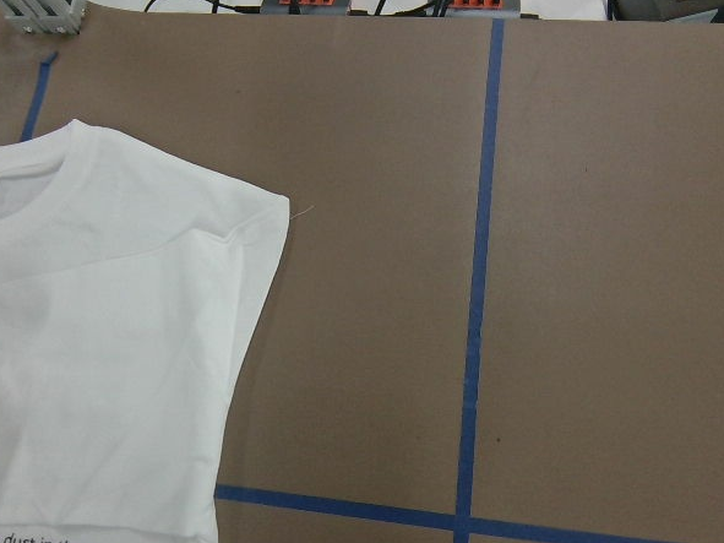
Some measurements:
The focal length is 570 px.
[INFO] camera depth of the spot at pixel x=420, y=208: 44.4 cm
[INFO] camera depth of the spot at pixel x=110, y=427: 41.4 cm
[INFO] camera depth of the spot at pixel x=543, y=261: 42.3 cm
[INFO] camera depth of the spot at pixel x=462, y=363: 40.8 cm
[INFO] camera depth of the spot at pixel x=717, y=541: 36.1 cm
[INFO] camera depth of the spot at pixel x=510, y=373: 40.3 cm
